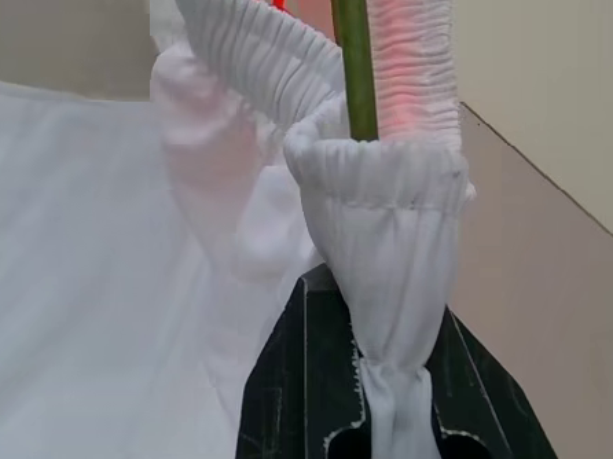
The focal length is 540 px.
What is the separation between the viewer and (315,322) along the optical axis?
0.07 meters

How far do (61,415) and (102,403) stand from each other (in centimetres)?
1.6

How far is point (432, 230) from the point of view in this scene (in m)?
0.06

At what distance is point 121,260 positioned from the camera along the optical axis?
0.824 ft

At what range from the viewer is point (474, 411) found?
59 millimetres

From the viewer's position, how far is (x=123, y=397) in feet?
0.71

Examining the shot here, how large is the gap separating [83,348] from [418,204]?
0.661 ft

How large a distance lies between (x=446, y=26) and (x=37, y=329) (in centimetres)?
21.0

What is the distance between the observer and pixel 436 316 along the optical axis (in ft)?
0.21

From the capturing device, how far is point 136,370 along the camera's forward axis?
0.22m

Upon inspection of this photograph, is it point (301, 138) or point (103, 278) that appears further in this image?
point (103, 278)

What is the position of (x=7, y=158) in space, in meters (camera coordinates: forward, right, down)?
(0.280, -0.153, -0.036)

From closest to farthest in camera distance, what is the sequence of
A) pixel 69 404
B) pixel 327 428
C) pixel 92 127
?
pixel 327 428 → pixel 69 404 → pixel 92 127

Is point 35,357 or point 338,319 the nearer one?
point 338,319

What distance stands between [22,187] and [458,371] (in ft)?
0.87

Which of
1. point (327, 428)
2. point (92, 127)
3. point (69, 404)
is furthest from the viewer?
point (92, 127)

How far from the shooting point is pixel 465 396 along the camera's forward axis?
0.198 feet

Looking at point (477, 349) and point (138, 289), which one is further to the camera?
point (138, 289)

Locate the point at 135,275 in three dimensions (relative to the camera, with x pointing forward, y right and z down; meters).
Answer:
(0.247, -0.078, 0.021)

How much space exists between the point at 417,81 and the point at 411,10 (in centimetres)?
1.2

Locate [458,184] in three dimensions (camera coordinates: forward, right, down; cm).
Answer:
(6.3, 1.8, -0.5)

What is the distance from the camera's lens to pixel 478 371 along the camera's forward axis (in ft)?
0.20

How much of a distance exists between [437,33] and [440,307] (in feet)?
0.15
